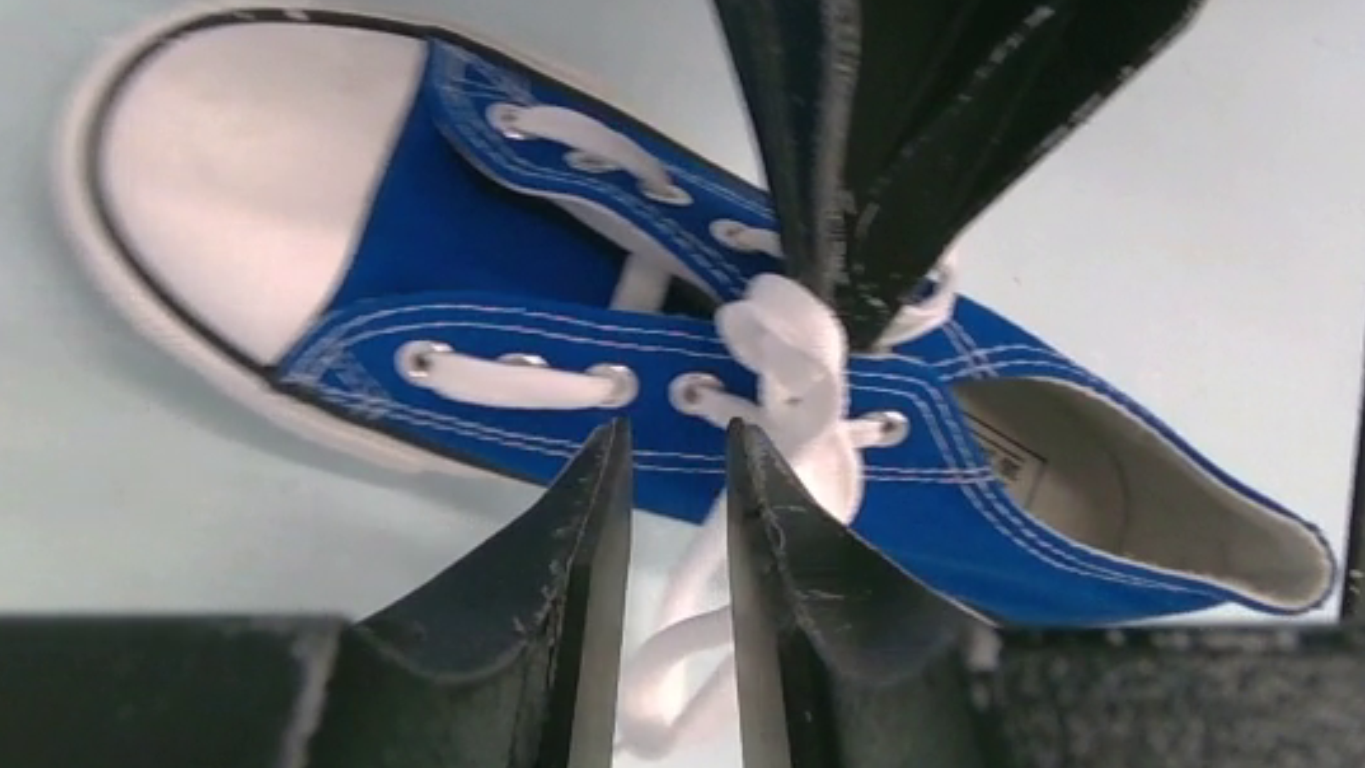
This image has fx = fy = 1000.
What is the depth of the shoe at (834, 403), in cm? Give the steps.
Actual span ≈ 25.0 cm
Edge pixels: (70, 117), (1329, 589)
Span in pixels = √((1329 − 70)² + (589 − 117)²) = 1345 px
Depth = focal length × actual span ÷ span in pixels = 1000 × 25.0 ÷ 1345 = 18.6 cm
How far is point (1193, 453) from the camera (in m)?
0.200
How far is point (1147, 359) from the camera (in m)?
0.286
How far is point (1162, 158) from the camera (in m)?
0.294
